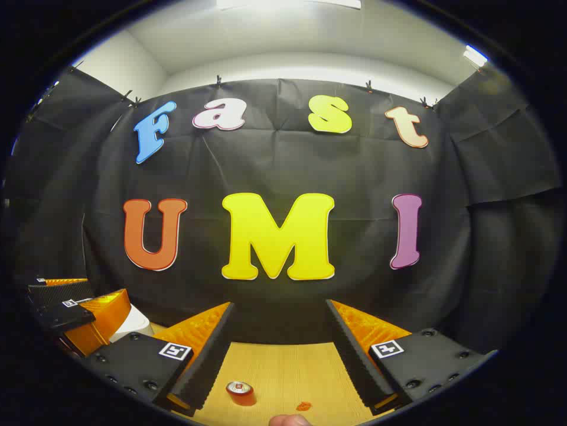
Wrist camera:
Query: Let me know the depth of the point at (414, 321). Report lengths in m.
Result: 0.559 metres, roughly.
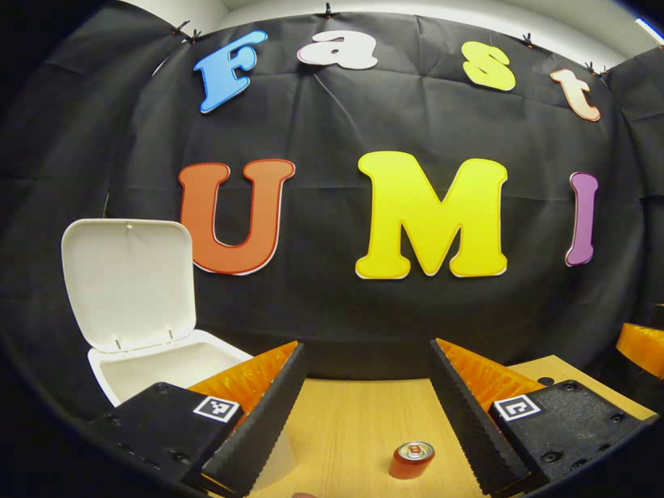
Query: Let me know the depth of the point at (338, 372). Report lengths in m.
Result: 0.566 metres, roughly.
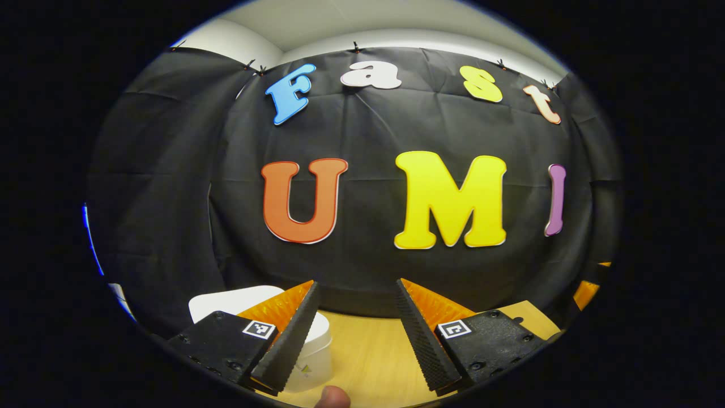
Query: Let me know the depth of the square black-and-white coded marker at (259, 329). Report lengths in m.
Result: 0.058 metres, roughly.
